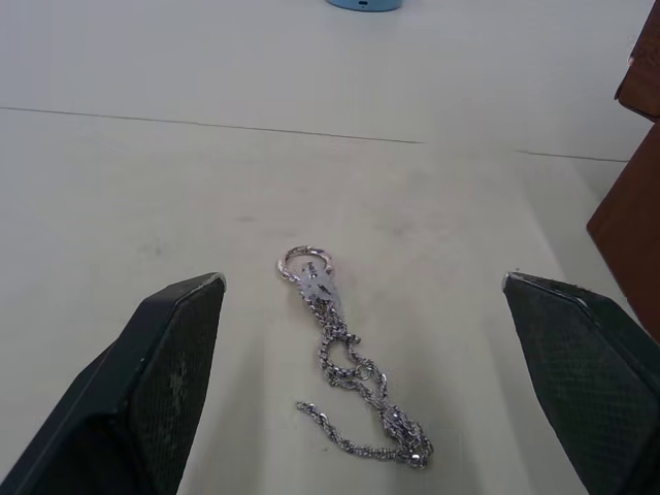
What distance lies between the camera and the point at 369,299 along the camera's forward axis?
143mm

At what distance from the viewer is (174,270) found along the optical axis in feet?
0.487

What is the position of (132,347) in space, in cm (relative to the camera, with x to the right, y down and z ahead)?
(-3.1, 1.6, 6.3)

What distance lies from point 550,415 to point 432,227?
101 mm

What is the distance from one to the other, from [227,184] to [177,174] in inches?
0.99

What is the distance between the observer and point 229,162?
201 millimetres

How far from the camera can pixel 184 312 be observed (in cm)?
7.4

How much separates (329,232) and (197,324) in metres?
0.093

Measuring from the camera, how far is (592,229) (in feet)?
0.576

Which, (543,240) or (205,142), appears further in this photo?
(205,142)

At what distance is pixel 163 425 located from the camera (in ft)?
0.211

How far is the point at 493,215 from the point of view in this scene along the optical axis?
0.180 meters

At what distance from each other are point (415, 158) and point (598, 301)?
0.149 m

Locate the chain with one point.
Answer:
[345,365]

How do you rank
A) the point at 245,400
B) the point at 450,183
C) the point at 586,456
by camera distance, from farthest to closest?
the point at 450,183 → the point at 245,400 → the point at 586,456

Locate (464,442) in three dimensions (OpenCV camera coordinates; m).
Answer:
(0.037, 0.054, 0.110)

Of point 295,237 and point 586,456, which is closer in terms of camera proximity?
point 586,456

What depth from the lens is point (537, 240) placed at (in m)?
0.169
